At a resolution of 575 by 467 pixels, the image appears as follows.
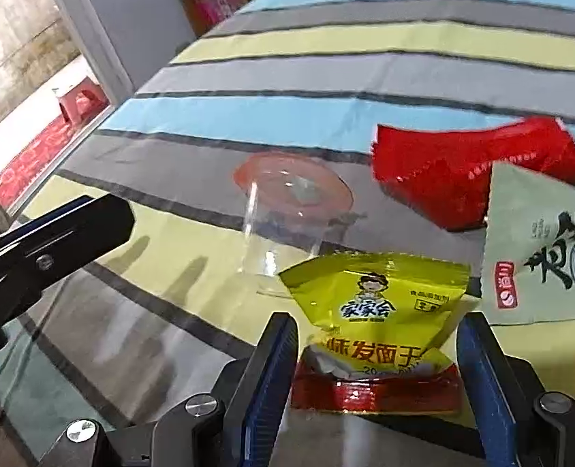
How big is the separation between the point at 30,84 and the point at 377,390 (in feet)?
13.258

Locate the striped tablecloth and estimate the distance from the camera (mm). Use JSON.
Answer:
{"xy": [514, 49], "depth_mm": 213}

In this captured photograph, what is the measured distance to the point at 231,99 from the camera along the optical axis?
285 millimetres

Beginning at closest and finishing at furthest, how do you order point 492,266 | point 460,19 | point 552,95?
1. point 492,266
2. point 552,95
3. point 460,19

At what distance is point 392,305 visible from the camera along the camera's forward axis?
0.111 meters

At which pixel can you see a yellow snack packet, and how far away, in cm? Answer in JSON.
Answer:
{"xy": [377, 301], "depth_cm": 11.2}

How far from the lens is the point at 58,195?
29.6cm

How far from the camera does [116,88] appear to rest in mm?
1304

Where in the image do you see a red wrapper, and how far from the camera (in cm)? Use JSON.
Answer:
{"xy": [473, 171], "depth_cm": 13.9}

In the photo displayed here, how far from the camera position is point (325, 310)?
0.115 m

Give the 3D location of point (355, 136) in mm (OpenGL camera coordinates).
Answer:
(34, 49, -207)

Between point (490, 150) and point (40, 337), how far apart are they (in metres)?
0.246

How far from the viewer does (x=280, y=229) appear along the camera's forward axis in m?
0.149

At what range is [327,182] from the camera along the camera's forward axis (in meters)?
0.152

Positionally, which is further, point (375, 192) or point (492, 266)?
point (375, 192)

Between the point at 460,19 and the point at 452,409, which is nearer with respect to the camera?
the point at 452,409

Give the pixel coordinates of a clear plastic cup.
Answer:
(285, 226)

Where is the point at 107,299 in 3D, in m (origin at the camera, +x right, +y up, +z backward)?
(-0.092, -0.033, -0.196)

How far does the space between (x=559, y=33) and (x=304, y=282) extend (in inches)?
9.51

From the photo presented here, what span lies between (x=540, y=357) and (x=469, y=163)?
8.0 cm

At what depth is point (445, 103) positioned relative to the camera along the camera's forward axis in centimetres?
19.9
